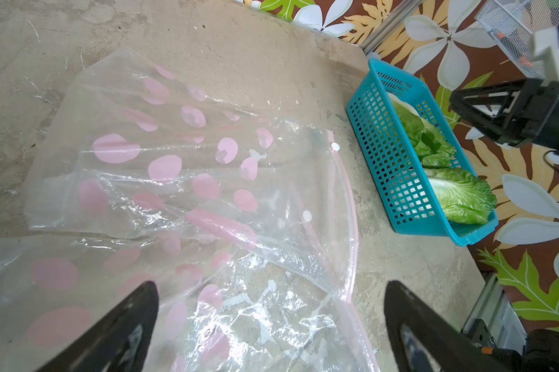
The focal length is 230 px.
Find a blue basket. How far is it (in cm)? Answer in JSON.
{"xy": [414, 211], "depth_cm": 40.2}
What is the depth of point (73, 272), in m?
0.189
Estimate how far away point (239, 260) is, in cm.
26.7
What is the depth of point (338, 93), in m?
0.551
